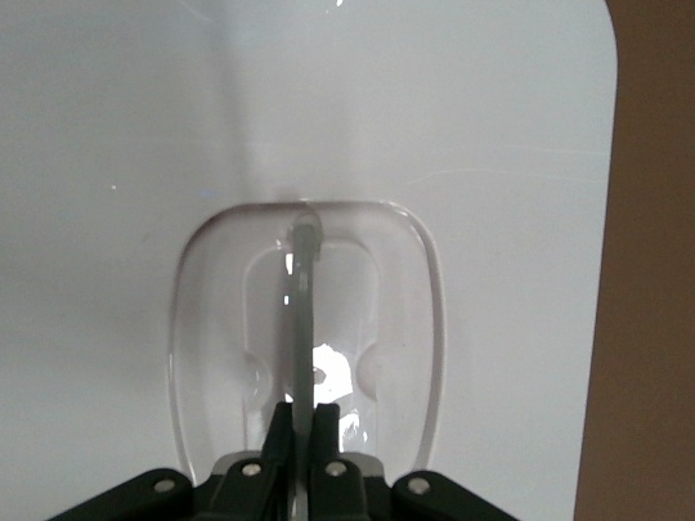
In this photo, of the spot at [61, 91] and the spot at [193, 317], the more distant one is the spot at [193, 317].
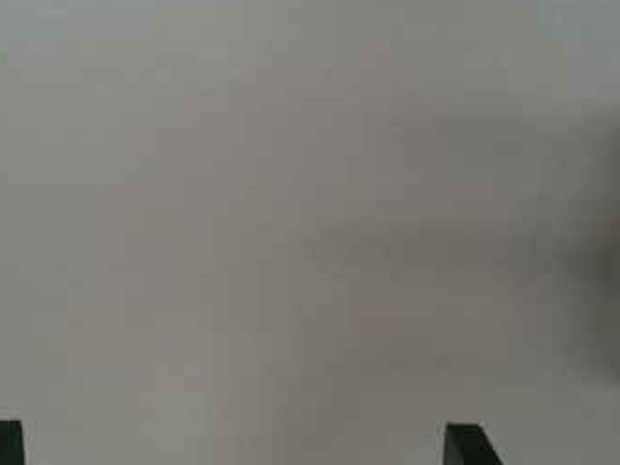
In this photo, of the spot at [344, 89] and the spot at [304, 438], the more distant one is the spot at [304, 438].
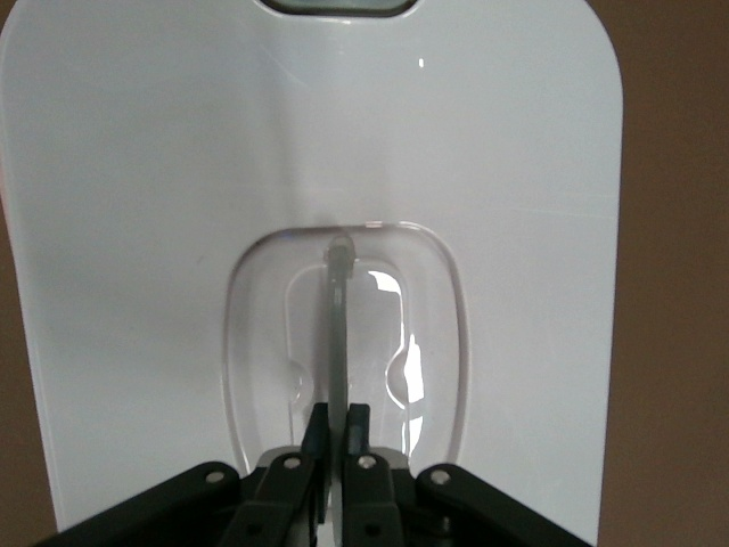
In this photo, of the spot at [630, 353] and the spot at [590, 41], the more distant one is the spot at [630, 353].
